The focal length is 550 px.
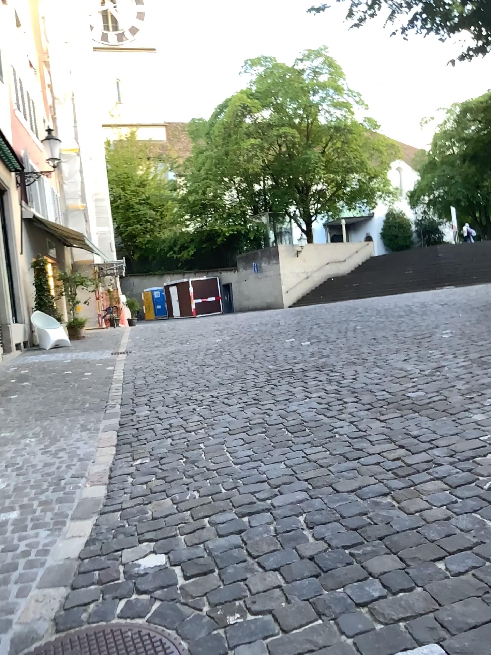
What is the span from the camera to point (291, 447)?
3773 millimetres

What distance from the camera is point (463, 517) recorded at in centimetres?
251

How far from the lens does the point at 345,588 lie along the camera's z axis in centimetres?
208

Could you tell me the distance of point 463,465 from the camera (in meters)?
3.04

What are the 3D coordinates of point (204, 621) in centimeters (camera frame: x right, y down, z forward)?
(-15, 111, 202)

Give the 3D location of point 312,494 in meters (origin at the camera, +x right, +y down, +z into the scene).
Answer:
(0.36, 0.94, 2.95)

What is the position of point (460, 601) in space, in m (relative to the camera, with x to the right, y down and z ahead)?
(0.77, 1.00, 1.94)

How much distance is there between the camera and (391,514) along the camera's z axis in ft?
8.56

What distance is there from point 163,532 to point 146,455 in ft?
4.35

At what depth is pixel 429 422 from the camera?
3.86 metres

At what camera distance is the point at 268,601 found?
208 centimetres

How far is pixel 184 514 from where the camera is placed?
294 cm

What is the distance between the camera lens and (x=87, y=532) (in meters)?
2.89

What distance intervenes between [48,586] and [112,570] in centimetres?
28

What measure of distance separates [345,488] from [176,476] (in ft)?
3.76
